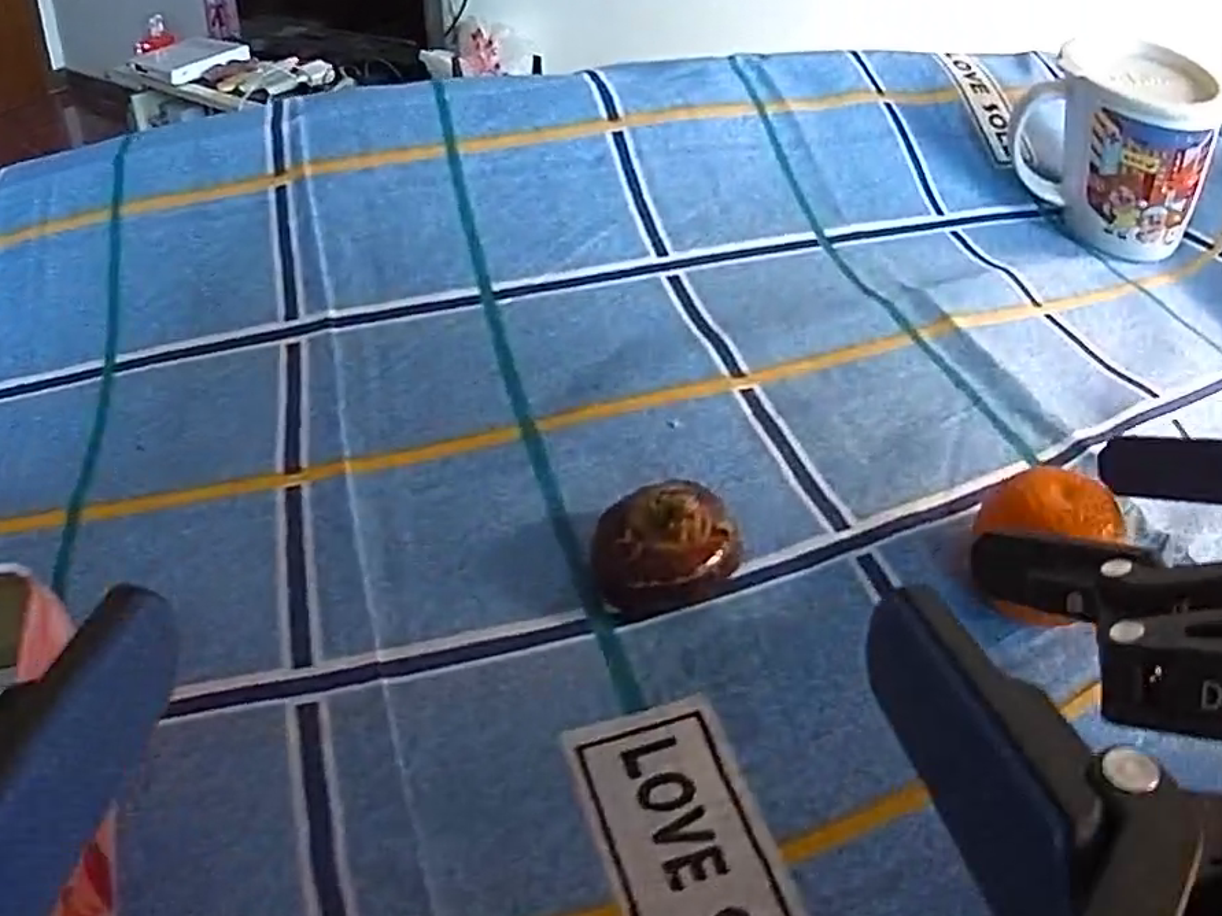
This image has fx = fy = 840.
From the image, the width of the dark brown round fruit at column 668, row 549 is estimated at 4 centimetres.
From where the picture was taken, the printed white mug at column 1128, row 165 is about 32 centimetres away.
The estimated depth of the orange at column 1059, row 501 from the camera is 19 centimetres.
